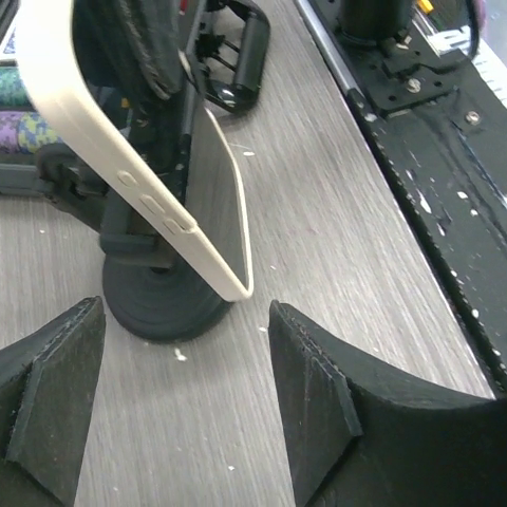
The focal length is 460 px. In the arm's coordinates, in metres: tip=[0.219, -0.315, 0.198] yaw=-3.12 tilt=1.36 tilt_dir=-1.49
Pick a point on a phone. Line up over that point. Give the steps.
Phone: pixel (52, 81)
Where the gripper would land: (248, 404)
Error right in the picture ≈ -0.007 m
Error up in the picture ≈ 0.018 m
Picture right, in the arm's axes = (cos(yaw), sin(yaw)) = (cos(-3.12), sin(-3.12)) = (-1.000, -0.022)
Picture up, in the arm's axes = (-sin(yaw), cos(yaw)) = (0.022, -1.000)
Move = error right × picture right + error up × picture up = -0.007 × (-1.000, -0.022) + 0.018 × (0.022, -1.000) = (0.007, -0.018) m
New position = tip + move = (0.219, -0.315) + (0.007, -0.018) = (0.226, -0.333) m
Distance to move = √(0.007² + (-0.018)²) = 0.019 m
Already lined up (within 0.02 m)? 0.019 < 0.02, so yes
